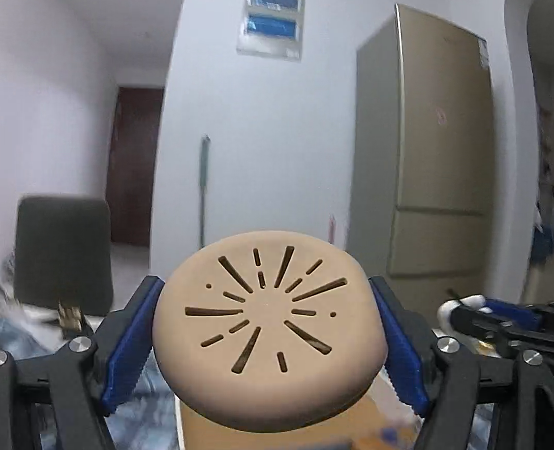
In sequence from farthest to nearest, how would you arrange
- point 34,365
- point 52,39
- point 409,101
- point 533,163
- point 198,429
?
point 52,39 > point 533,163 > point 409,101 > point 198,429 > point 34,365

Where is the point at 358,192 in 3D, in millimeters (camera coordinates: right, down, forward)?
(384, -147, 1459)

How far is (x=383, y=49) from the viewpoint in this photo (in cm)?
115.0

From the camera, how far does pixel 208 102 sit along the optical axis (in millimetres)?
1392

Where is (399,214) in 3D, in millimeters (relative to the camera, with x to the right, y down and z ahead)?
(439, -31, 1083)

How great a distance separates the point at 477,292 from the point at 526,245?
0.494 metres

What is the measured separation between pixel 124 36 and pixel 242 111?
2383mm

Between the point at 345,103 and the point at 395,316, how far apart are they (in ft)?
5.188

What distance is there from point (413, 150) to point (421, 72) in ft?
1.047

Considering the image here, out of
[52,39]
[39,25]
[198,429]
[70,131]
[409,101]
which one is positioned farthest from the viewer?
[70,131]

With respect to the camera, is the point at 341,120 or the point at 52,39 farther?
the point at 52,39

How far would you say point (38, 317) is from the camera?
1.360ft

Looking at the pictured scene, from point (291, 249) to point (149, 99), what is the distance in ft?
13.848

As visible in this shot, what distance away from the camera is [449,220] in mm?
1121

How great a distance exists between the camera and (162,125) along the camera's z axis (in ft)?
4.481

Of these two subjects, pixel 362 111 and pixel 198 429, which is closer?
pixel 198 429

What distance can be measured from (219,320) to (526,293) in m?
2.015

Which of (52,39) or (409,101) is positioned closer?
(409,101)

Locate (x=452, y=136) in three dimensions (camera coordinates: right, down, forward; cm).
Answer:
(69.7, -33.1, 107.7)

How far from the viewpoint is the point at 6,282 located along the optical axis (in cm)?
167.0

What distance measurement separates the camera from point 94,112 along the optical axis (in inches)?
118.86

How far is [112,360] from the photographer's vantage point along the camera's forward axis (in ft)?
0.235

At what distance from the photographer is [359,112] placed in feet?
4.754
